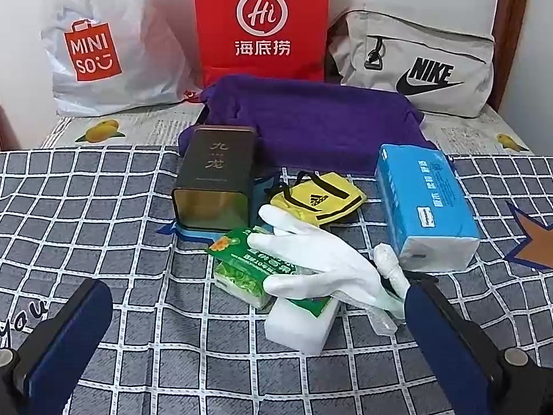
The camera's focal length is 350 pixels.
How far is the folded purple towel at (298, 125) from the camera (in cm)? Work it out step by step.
Physical size ≈ 34.4 cm
Edge pixels: (198, 116), (425, 137)
Apparent size = √((425 - 198)² + (137 - 116)²) = 228 px
Distance = focal length · physical size / apparent size = 350 · 34.4 / 228 = 52.8 cm
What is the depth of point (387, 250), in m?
0.30
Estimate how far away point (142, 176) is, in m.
0.44
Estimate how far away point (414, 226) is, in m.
0.31
